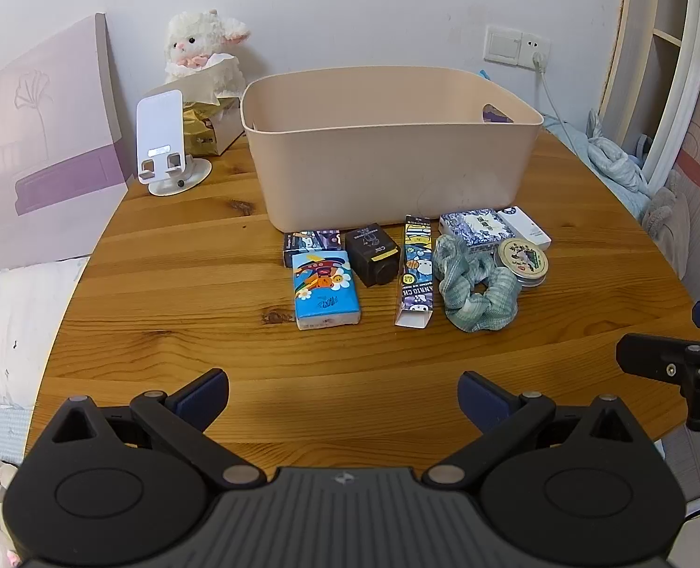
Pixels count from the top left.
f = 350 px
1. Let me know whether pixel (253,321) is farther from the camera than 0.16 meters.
yep
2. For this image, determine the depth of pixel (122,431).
0.080 meters
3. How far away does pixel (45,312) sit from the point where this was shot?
0.570 meters
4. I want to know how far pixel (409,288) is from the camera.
0.264 meters
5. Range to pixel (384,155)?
0.266 meters
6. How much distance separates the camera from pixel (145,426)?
0.075 meters
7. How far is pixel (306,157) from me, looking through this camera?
0.258 meters
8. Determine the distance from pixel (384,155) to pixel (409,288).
0.108 meters
